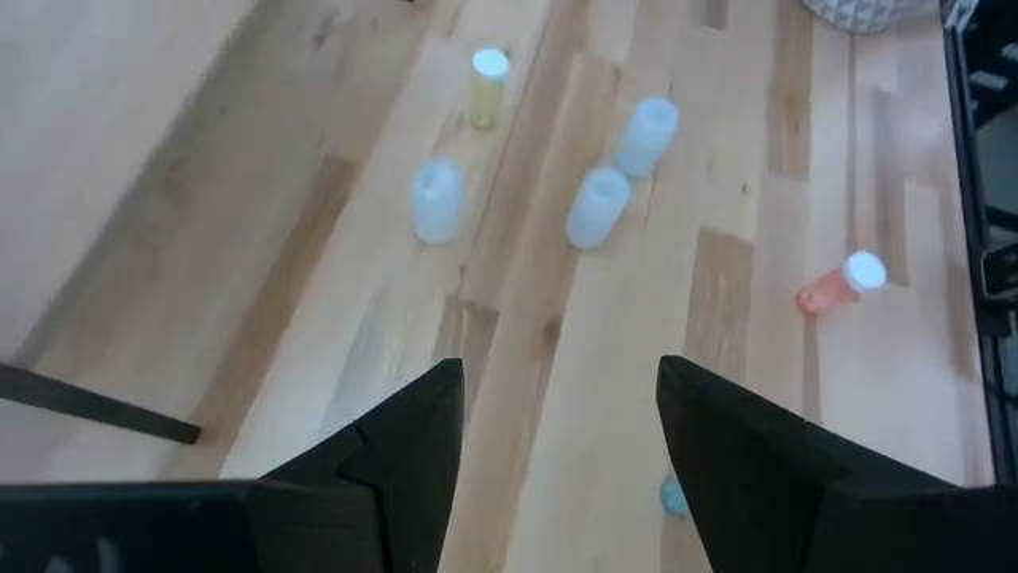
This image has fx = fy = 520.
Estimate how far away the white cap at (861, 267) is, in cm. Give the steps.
Physical size ≈ 2.6 cm
Edge pixels: (855, 254), (873, 289)
Size in the image = √((873 - 855)² + (289 - 254)²) = 39 px
Distance from the camera = focal length × physical size / size in the image = 520 × 2.6 / 39 = 34.7 cm
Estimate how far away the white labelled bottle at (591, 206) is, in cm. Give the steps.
Physical size ≈ 3.1 cm
Edge pixels: (576, 198), (617, 219)
Size in the image = √((617 - 576)² + (219 - 198)²) = 46 px
Distance from the camera = focal length × physical size / size in the image = 520 × 3.1 / 46 = 35.0 cm
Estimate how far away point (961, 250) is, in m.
0.43
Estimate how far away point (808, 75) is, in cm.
49.3
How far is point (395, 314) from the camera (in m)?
0.35
